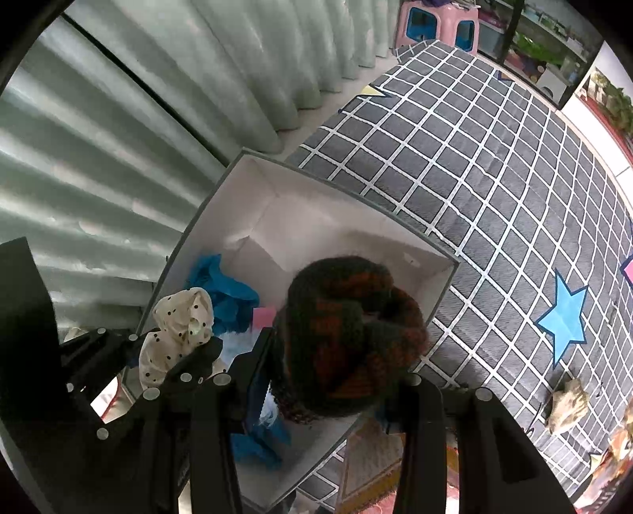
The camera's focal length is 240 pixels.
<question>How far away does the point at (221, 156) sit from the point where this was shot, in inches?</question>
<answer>About 29.0 inches.</answer>
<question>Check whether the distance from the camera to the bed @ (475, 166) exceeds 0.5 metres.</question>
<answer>No.</answer>
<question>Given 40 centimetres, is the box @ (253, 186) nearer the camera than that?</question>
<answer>Yes.</answer>
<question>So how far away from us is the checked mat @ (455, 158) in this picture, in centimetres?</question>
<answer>About 25.0 centimetres.</answer>
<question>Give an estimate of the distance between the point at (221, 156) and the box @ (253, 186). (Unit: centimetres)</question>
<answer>About 64.9 centimetres.</answer>
